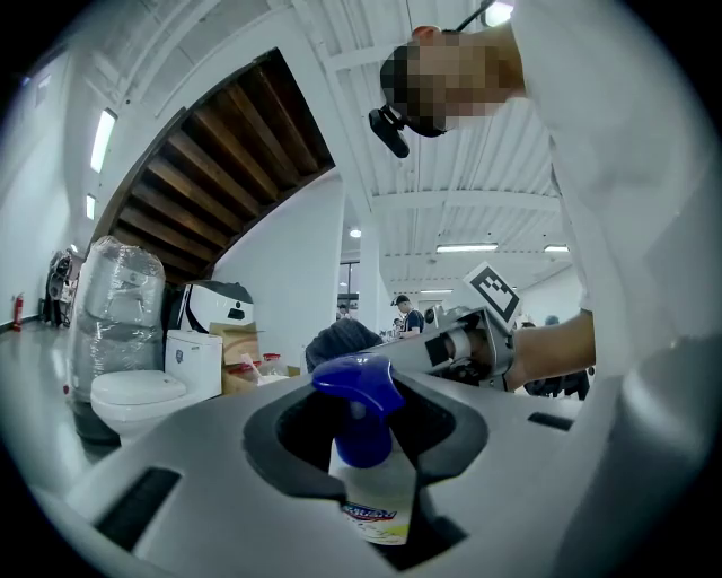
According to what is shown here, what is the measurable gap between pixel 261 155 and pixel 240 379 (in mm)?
1793

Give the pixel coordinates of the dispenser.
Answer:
[367, 474]

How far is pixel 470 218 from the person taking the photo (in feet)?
8.204

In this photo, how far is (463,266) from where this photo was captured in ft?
13.197

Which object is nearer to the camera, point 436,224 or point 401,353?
point 401,353

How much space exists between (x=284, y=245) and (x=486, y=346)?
1772mm

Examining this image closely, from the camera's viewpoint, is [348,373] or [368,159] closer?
[348,373]

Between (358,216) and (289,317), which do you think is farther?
(358,216)

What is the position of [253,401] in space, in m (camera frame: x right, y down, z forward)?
(-0.049, 0.052, 0.061)

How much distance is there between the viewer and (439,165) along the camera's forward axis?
1.645 m

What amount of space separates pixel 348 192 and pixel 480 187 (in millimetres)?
1785

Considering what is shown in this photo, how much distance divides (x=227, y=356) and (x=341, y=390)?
3.750ft

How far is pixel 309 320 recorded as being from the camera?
4.340ft

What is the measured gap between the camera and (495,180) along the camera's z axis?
1.669 meters

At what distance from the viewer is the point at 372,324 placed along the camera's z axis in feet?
6.803

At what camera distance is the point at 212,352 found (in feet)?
2.302

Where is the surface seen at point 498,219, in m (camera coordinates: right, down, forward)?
(2.387, -1.185, 2.406)

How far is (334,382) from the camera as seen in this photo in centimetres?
7.7
